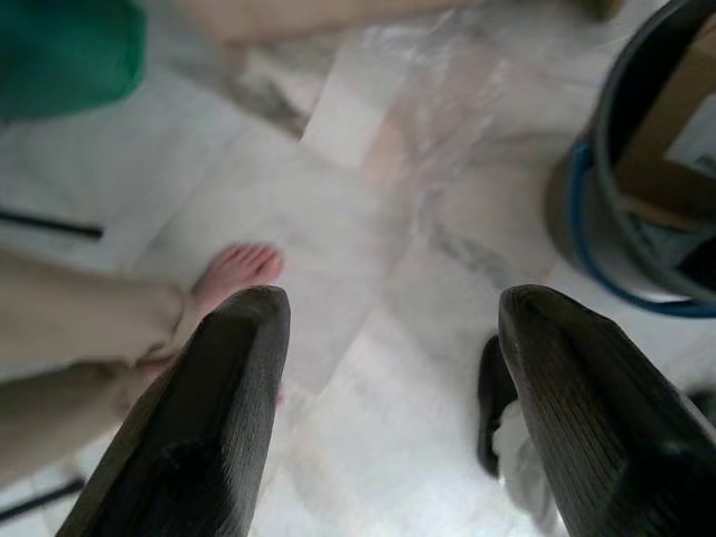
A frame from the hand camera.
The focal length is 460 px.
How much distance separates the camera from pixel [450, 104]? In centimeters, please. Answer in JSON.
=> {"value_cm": 67.6}
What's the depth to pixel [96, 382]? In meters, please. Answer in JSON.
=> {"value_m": 0.565}
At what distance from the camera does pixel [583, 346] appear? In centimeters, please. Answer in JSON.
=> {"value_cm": 6.9}
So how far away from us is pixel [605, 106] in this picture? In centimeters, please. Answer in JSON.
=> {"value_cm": 37.2}
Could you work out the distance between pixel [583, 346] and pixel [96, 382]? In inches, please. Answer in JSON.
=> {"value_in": 24.8}
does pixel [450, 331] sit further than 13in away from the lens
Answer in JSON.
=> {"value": true}
